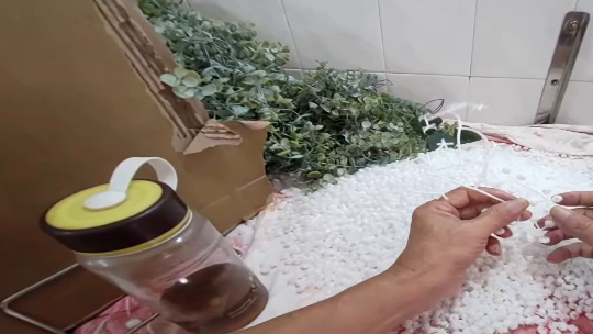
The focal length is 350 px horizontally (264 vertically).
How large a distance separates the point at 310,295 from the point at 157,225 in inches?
6.81

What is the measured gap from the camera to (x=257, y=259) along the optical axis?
432mm

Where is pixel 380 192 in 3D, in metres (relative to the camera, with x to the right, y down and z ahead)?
(0.098, 0.041, 0.440)

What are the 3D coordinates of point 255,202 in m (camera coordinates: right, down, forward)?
(-0.045, 0.061, 0.506)

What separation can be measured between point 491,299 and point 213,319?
0.242 meters

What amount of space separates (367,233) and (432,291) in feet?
0.521

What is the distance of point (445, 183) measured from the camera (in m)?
0.412

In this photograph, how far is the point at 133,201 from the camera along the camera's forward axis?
281mm

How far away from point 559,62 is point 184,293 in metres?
0.644

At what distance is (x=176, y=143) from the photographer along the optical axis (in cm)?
40.6

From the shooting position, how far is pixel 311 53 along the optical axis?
658 mm

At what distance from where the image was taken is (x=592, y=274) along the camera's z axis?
0.270 metres

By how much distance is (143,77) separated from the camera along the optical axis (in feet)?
1.224

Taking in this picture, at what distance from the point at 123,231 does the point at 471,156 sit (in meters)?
0.385

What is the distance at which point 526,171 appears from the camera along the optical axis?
41.0 cm

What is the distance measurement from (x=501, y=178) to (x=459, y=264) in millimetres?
208

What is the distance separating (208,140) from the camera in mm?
411

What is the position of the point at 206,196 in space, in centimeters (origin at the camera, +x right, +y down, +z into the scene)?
(-8.6, 4.4, 45.2)
